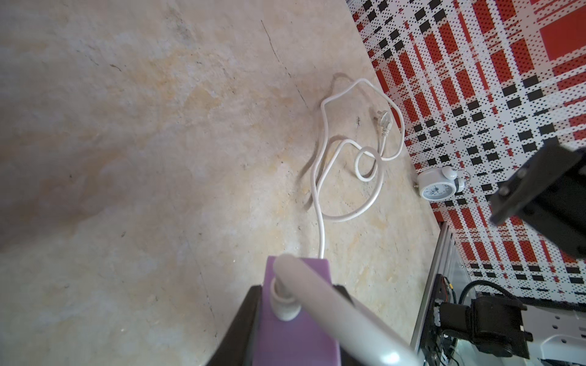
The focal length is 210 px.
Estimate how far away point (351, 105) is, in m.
0.454
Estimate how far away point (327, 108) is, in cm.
39.3
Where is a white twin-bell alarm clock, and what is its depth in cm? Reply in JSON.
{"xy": [440, 183], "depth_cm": 51.8}
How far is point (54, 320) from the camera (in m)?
0.136
